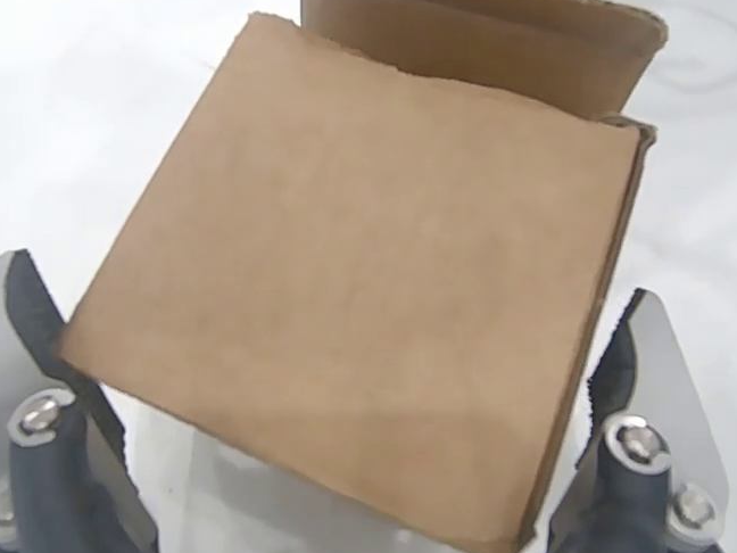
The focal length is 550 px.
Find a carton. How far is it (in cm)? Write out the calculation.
Location: (380, 204)
Edges: (187, 123), (601, 302)
Size in pixels = sqrt((601 - 187)^2 + (302 - 123)^2) = 451 px
Physical size: about 8.9 cm
Depth = focal length * physical size / size in pixels = 550 * 8.9 / 451 = 10.9 cm
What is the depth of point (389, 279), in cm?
9.6
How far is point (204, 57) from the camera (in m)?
0.249
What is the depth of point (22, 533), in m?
0.069
